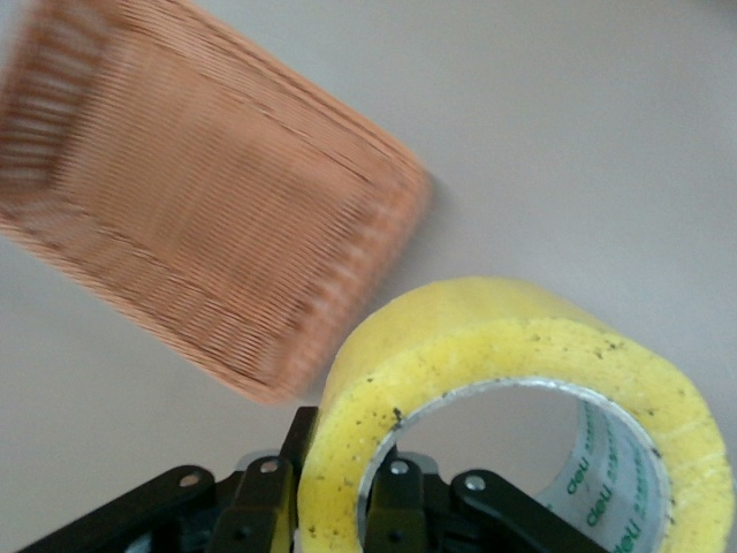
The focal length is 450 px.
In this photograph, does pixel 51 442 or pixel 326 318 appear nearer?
pixel 326 318

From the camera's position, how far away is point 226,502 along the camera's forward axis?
0.359 ft

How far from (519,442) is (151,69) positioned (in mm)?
487

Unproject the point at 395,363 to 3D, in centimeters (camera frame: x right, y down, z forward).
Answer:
(0.5, 1.9, 10.5)

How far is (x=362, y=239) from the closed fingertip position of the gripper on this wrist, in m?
0.236

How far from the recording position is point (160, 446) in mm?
464

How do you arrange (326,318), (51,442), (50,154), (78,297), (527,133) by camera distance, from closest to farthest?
(326,318)
(527,133)
(50,154)
(78,297)
(51,442)

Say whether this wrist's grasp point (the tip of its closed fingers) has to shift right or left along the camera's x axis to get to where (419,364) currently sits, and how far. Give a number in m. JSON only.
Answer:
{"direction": "right", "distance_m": 0.021}

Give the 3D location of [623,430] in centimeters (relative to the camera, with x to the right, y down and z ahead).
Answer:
(6.7, 3.9, 11.7)

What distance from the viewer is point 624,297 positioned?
0.398 m

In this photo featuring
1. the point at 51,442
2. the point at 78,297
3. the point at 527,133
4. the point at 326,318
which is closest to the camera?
the point at 326,318

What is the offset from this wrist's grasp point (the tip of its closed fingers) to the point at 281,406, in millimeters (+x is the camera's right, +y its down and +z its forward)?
(-80, 62, 279)

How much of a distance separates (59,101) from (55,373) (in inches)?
10.65

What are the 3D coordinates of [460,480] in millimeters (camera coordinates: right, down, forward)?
(22, 50, 112)

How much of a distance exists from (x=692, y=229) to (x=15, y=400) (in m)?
0.686

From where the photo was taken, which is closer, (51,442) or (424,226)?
(424,226)

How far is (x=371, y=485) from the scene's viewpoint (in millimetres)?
114

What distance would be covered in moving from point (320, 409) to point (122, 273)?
13.51 inches

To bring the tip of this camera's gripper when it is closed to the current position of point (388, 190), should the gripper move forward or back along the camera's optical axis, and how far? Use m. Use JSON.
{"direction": "forward", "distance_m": 0.198}

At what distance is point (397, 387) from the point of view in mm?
106

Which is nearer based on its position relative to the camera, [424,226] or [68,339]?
[424,226]

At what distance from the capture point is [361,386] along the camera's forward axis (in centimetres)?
10.6

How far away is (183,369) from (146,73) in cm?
28.1

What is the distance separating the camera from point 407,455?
12.8cm

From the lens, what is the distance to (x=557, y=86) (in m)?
0.376

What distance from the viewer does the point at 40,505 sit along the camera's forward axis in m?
0.489

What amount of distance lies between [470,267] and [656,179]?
175 mm
